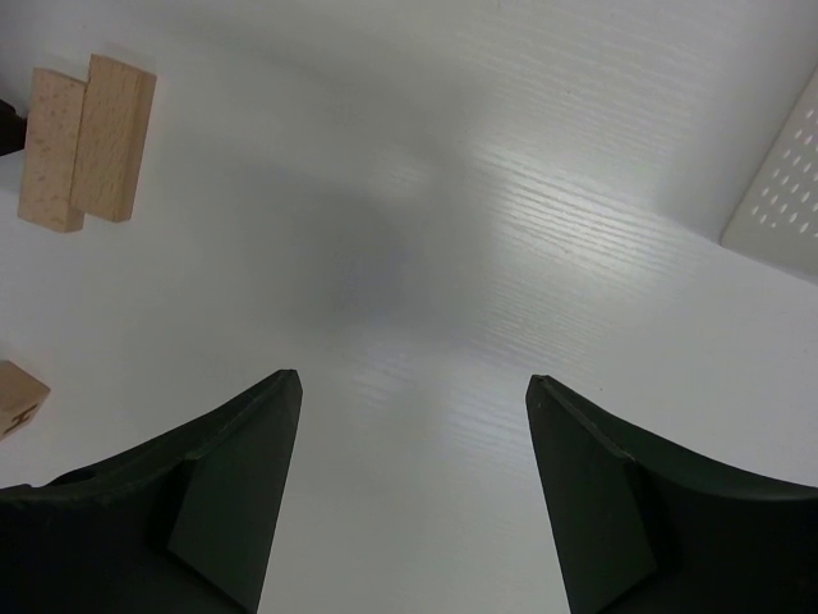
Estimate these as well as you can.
Sideways bump of the tan block at (x=120, y=88) with the gripper: leading edge is right or left, camera view?
=> left
Would a leftward sideways sweep of the gripper, in the camera's view, be the direction that could clip the tan block at (x=120, y=88)?
=> yes
